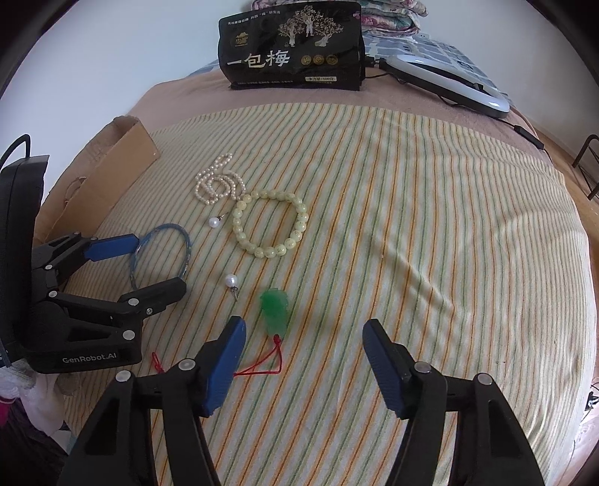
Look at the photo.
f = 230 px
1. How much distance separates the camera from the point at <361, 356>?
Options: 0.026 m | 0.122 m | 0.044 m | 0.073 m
0.122 m
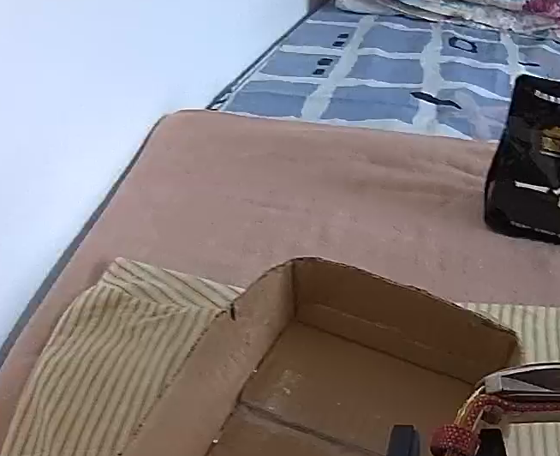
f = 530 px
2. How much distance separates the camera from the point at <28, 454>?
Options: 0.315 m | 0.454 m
0.315 m
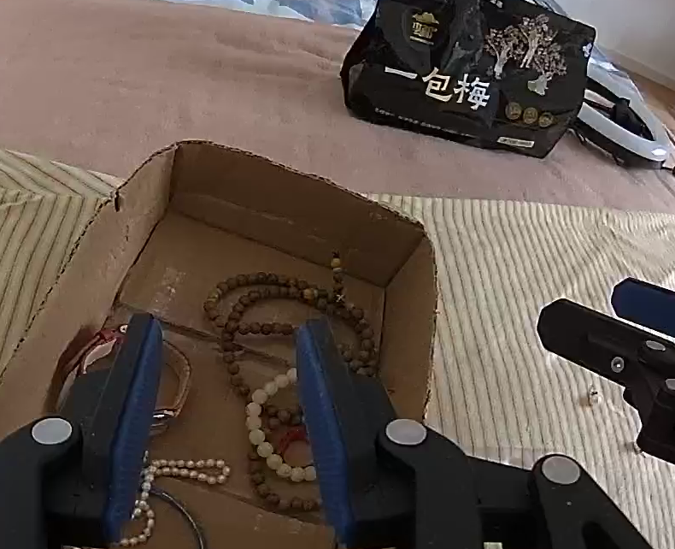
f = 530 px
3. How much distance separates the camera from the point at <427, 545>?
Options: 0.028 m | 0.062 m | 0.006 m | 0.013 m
0.062 m
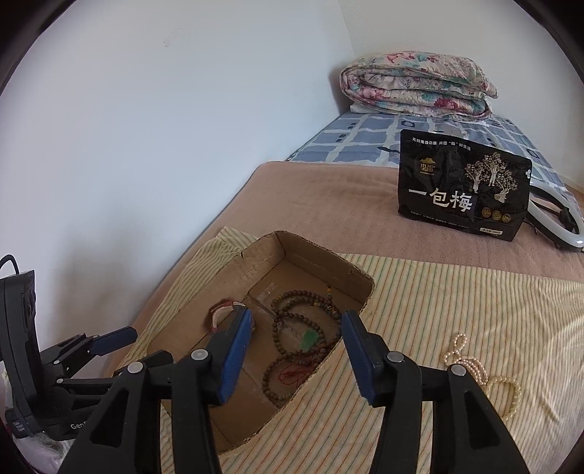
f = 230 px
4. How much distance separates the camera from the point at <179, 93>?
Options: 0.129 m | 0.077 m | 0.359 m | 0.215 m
0.359 m
